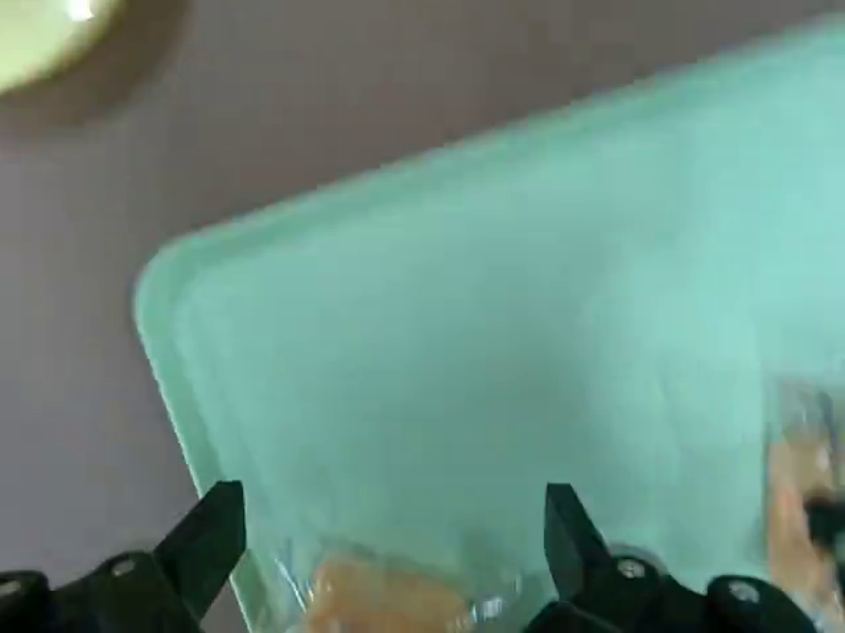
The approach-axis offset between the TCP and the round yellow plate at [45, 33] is 92mm.
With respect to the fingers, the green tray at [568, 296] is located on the right.
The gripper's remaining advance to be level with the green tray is 85mm.
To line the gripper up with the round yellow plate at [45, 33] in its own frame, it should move 163mm to the left and 170mm up.
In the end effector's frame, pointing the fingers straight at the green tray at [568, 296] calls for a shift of 72mm to the right and 53mm up.
